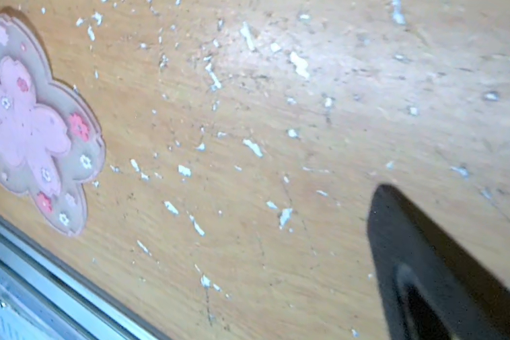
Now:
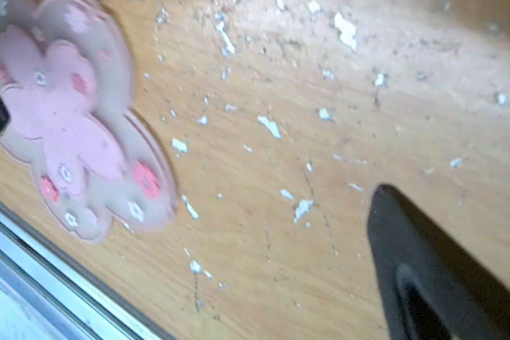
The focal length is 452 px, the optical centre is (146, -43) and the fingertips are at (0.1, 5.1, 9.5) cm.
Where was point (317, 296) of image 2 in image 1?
[305, 295]
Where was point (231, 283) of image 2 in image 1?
[236, 293]
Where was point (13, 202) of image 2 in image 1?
[45, 239]
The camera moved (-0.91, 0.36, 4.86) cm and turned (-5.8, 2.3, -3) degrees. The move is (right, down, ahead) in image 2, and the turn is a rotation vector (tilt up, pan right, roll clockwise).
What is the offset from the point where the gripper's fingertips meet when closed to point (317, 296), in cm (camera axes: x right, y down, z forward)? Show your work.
Match in image 1: (305, 295)
Lens distortion: small
With the camera's turn undone = (305, 295) rotated by (5.8, -2.3, 3) degrees = (260, 232)
Parallax in y = 232 - 296 = -64 px
Pixels from centre = 232 - (-43) = 275 px
Depth = (focal length * move down - pixels from centre * move ahead) / parallax = (452 * 0.36 - 275 * 4.86) / (-64) = (162.72 - 1336.5) / (-64) = -1173.78 / (-64) = 18.3 cm
Right of the camera: about 6.9 cm
Down from the camera: about 12.8 cm
From the fingertips = (right, down, depth) - fingertips = (6.9, 12.8, 18.3) - (0.1, 5.1, 9.5) = (6.8, 7.7, 8.8) cm
Is that point where the fingertips would close? no
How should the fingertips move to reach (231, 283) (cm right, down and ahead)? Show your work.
Match in image 1: (236, 293)
Lens distortion: small
With the camera's turn undone = (236, 293) rotated by (5.8, -2.3, 3) degrees = (197, 228)
Parallax in y = 228 - 283 = -55 px
Pixels from centre = 228 - (-43) = 271 px
Depth = (focal length * move down - pixels from centre * move ahead) / parallax = (452 * 0.36 - 271 * 4.86) / (-55) = (162.72 - 1317.06) / (-55) = -1154.34 / (-55) = 21.0 cm
Right of the camera: about 4.0 cm
Down from the camera: about 14.1 cm
From the fingertips = (right, down, depth) - fingertips = (4.0, 14.1, 21.0) - (0.1, 5.1, 9.5) = (3.9, 9.0, 11.5) cm
Is that point where the fingertips would close? no
